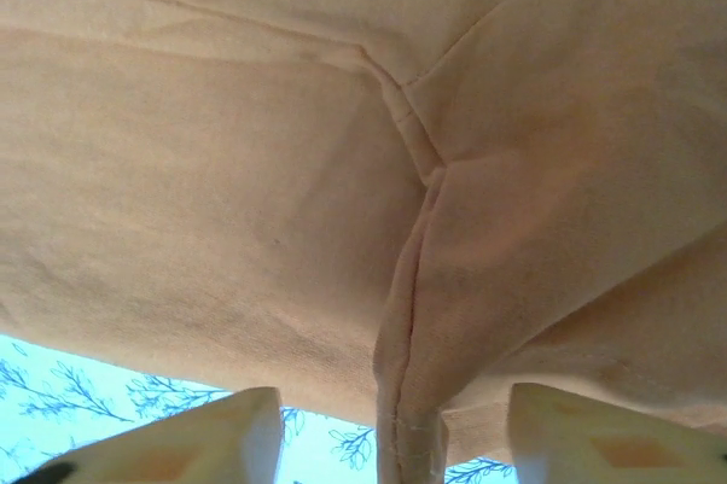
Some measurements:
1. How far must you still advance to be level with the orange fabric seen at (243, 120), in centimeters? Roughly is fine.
5
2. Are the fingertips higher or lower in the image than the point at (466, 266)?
lower
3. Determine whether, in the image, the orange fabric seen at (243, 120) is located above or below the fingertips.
above
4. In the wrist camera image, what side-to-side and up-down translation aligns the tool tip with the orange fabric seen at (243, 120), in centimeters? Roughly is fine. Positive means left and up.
(4, 5)
